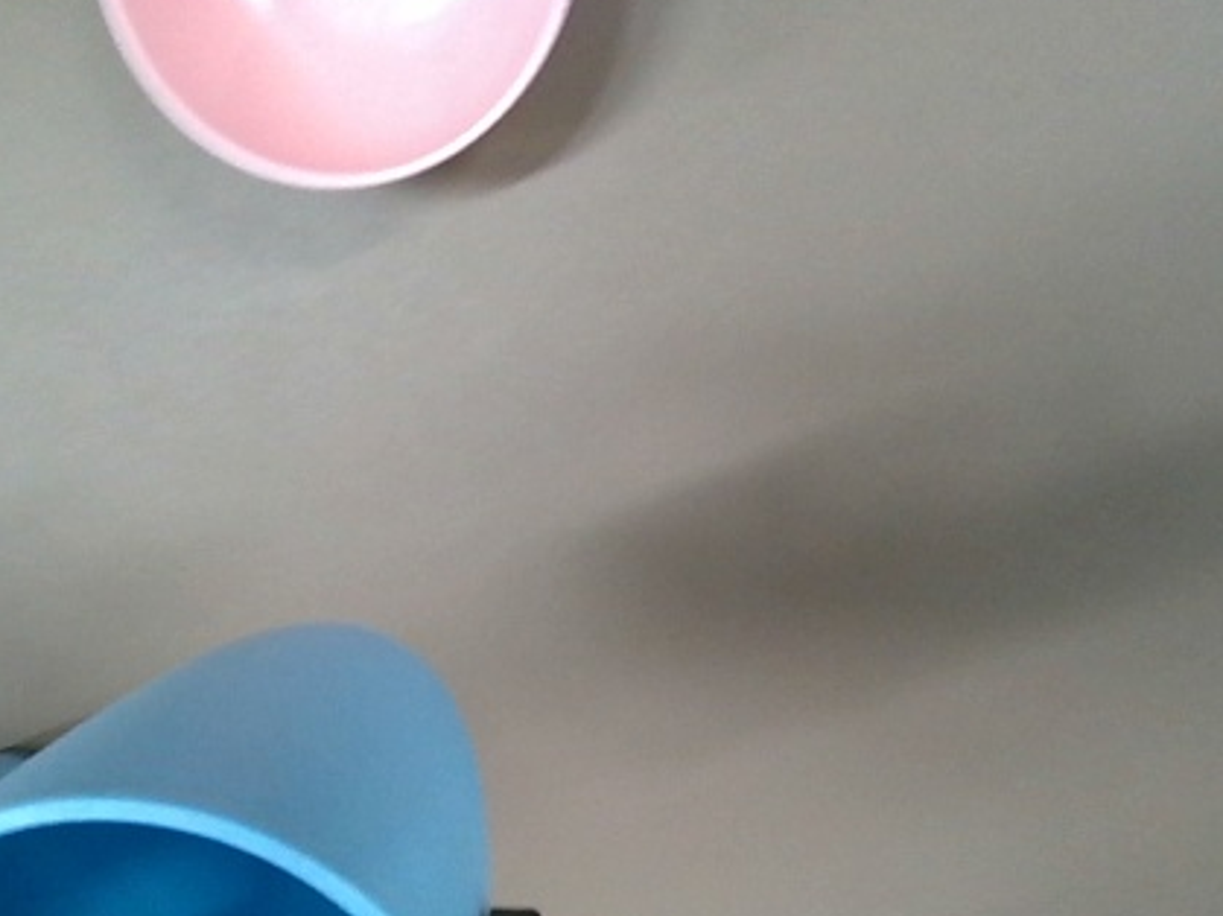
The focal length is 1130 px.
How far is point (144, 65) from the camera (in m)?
0.312
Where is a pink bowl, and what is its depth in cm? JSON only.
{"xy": [331, 21], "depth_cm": 34.6}
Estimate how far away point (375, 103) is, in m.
0.348
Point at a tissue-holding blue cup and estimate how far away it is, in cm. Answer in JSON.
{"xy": [202, 882], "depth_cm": 21.3}
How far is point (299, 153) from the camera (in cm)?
32.6
